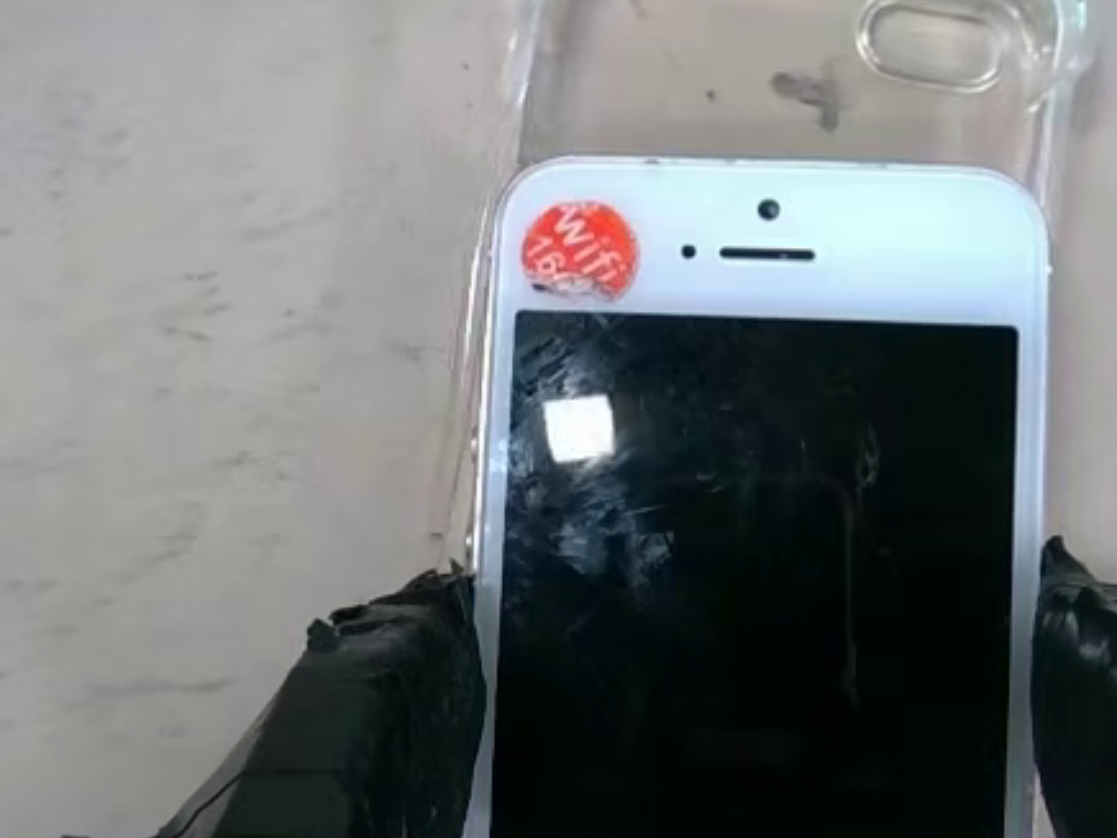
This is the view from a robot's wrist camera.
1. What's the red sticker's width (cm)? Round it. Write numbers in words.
one centimetre
